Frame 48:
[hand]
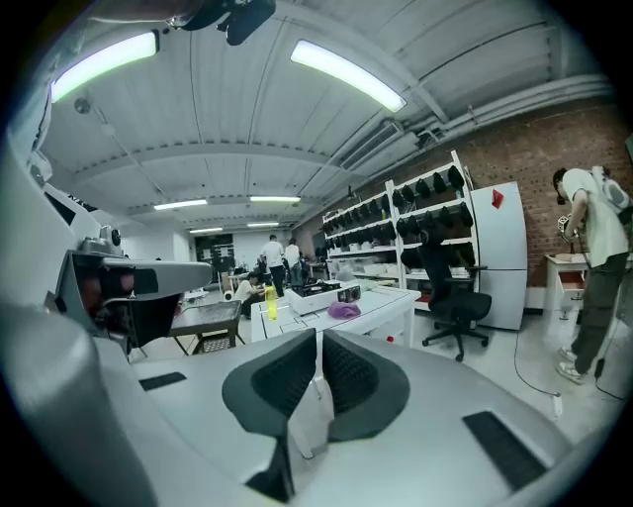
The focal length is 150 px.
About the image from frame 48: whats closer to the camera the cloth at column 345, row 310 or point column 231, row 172 the cloth at column 345, row 310
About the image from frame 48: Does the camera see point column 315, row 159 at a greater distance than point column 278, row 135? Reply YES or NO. YES
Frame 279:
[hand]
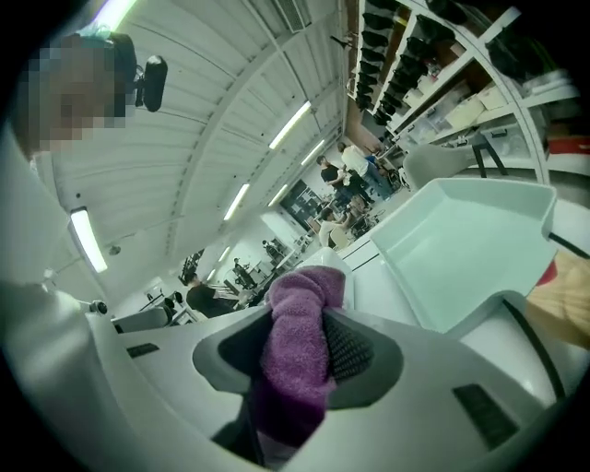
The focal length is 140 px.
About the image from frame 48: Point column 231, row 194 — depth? roughly 3.54 metres
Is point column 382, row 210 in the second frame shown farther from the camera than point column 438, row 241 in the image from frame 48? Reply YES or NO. YES
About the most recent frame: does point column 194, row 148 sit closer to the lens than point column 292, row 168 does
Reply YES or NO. YES
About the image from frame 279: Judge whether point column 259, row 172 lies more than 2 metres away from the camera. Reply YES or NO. YES
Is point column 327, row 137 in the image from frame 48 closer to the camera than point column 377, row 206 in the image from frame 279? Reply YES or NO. YES
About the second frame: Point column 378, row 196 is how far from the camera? roughly 3.37 metres
